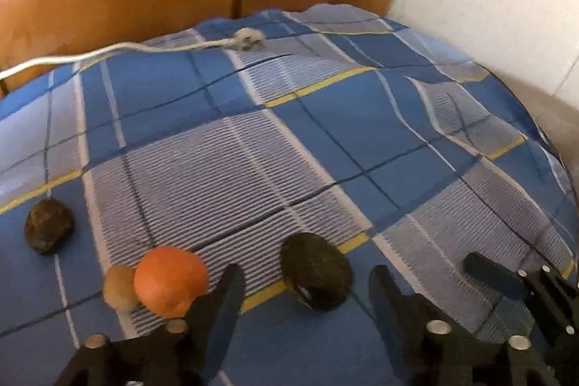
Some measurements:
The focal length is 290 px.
A ruler laid along the dark wrinkled fruit at 314,268 would read about 5 centimetres.
The span of the dark wrinkled fruit at 314,268 from edge to edge is 3 centimetres.
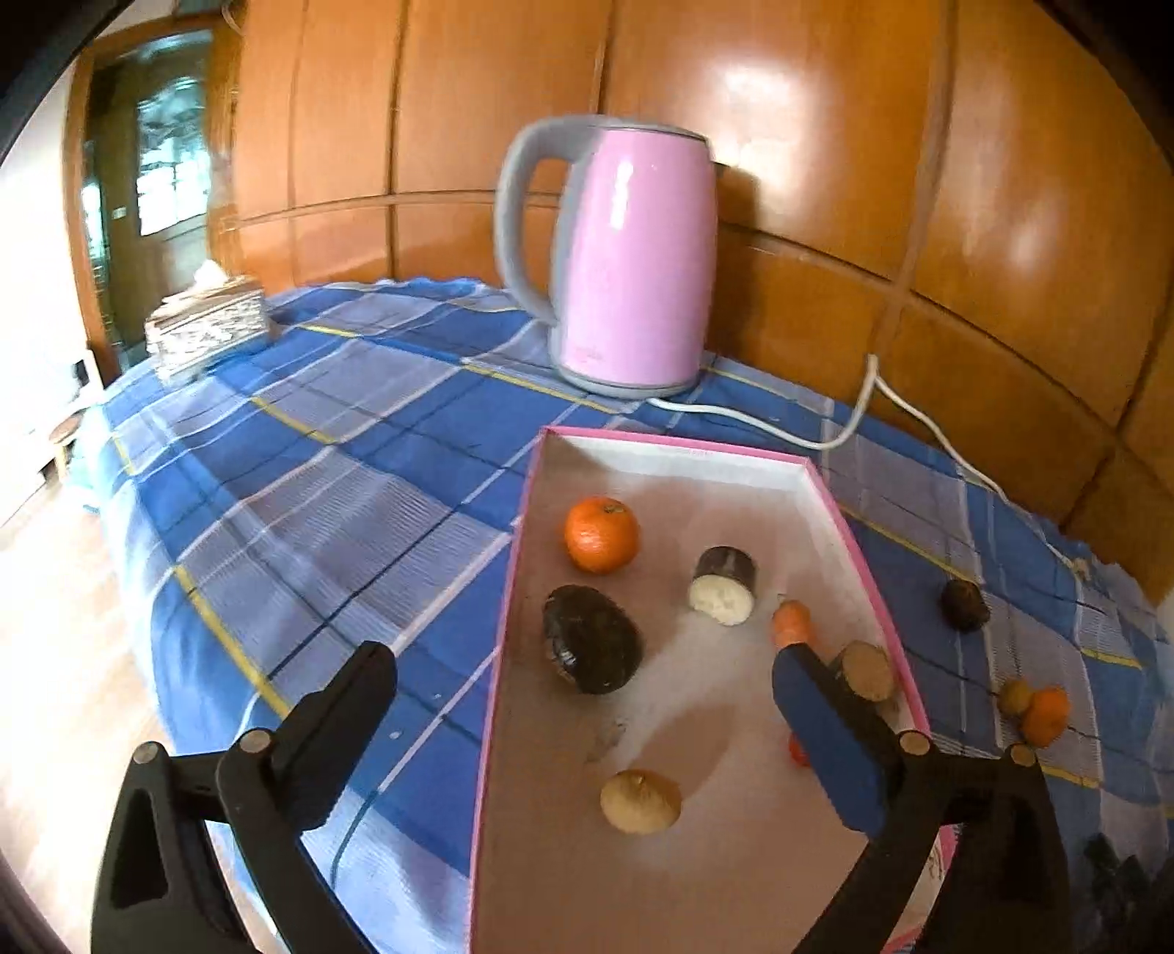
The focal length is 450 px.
The span of the orange fruit at 601,531 from edge to edge is 4 centimetres.
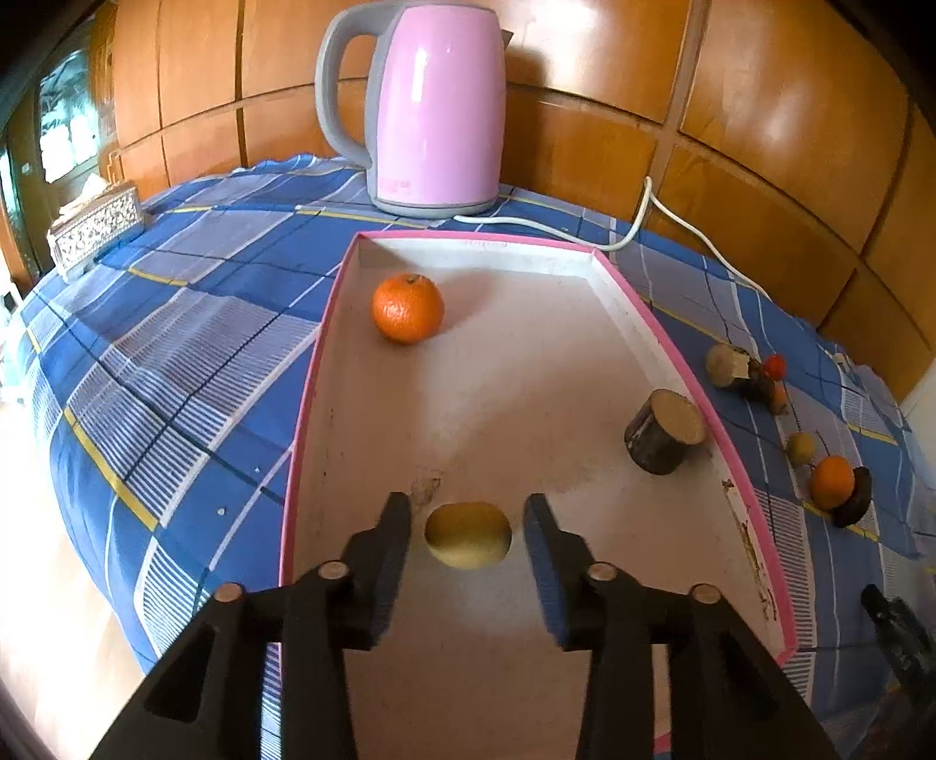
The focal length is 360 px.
The span of the pale round fruit at 469,534 from edge to edge is 3 centimetres.
